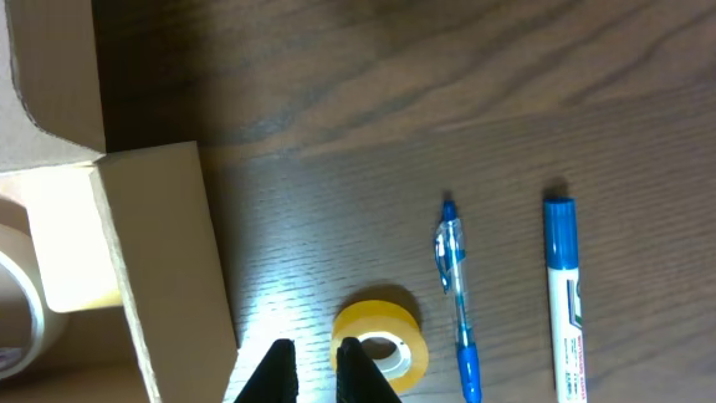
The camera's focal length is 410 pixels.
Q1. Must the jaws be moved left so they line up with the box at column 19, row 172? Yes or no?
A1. Yes

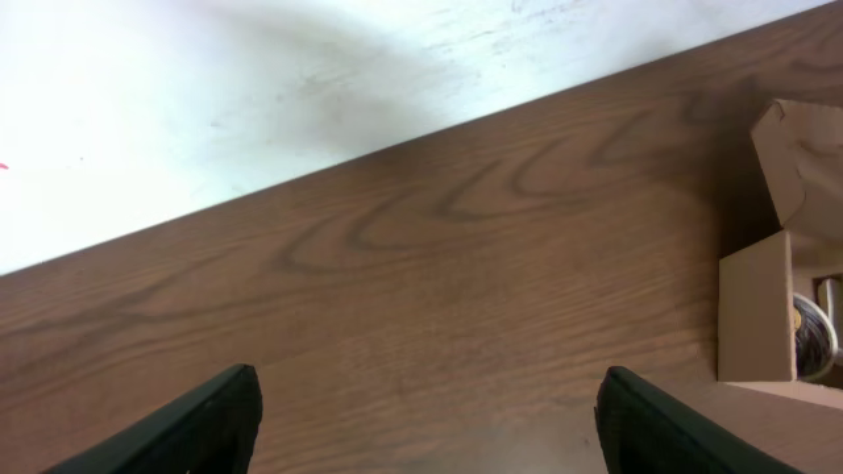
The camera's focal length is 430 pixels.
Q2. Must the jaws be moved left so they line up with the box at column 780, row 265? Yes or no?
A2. No

